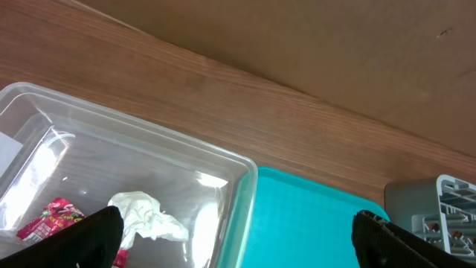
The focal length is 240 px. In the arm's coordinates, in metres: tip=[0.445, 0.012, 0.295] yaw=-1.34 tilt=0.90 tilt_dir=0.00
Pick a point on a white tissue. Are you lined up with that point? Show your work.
White tissue: pixel (154, 224)
Going straight down, the gripper lands at: (181, 233)
Error right in the image ≈ -0.038 m
Error up in the image ≈ 0.010 m
Image right, in the arm's axes = (cos(yaw), sin(yaw)) = (cos(-1.34), sin(-1.34)) = (0.229, -0.973)
Image up, in the arm's axes = (-sin(yaw), cos(yaw)) = (0.973, 0.229)
Move = error right · image right + error up · image up = -0.038 · (0.229, -0.973) + 0.010 · (0.973, 0.229) = (0.001, 0.039) m
New position = tip + move = (0.445, 0.012) + (0.001, 0.039) = (0.446, 0.051) m
Length of the move = √(0.001² + 0.039²) = 0.039 m
Lined up (within 0.02 m)? 0.039 ≥ 0.02, so no
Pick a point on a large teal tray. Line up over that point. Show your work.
Large teal tray: pixel (305, 212)
Going straight down, the gripper lands at: (181, 233)
Error right in the image ≈ 0.212 m
Error up in the image ≈ 0.038 m
Image right, in the arm's axes = (cos(yaw), sin(yaw)) = (cos(-1.34), sin(-1.34)) = (0.229, -0.973)
Image up, in the arm's axes = (-sin(yaw), cos(yaw)) = (0.973, 0.229)
Move = error right · image right + error up · image up = 0.212 · (0.229, -0.973) + 0.038 · (0.973, 0.229) = (0.086, -0.198) m
New position = tip + move = (0.445, 0.012) + (0.086, -0.198) = (0.531, -0.186) m
Length of the move = √(0.086² + (-0.198)²) = 0.216 m
Lined up to begin with (within 0.02 m)? 0.216 ≥ 0.02, so no
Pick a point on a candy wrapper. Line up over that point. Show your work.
Candy wrapper: pixel (62, 215)
Going straight down, the gripper lands at: (181, 233)
Error right in the image ≈ -0.152 m
Error up in the image ≈ 0.018 m
Image right, in the arm's axes = (cos(yaw), sin(yaw)) = (cos(-1.34), sin(-1.34)) = (0.229, -0.973)
Image up, in the arm's axes = (-sin(yaw), cos(yaw)) = (0.973, 0.229)
Move = error right · image right + error up · image up = -0.152 · (0.229, -0.973) + 0.018 · (0.973, 0.229) = (-0.017, 0.152) m
New position = tip + move = (0.445, 0.012) + (-0.017, 0.152) = (0.428, 0.164) m
Length of the move = √((-0.017)² + 0.152²) = 0.153 m
Lined up to begin with (within 0.02 m)? 0.153 ≥ 0.02, so no
